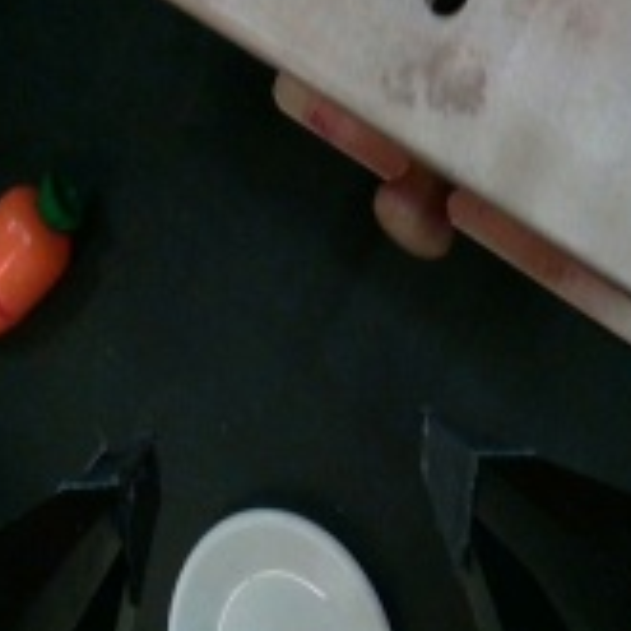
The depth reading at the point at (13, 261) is 0.241 metres.
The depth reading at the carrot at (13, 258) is 0.240 metres.
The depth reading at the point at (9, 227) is 0.238 metres.
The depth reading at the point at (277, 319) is 0.233 metres.
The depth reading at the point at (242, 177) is 0.239 metres.
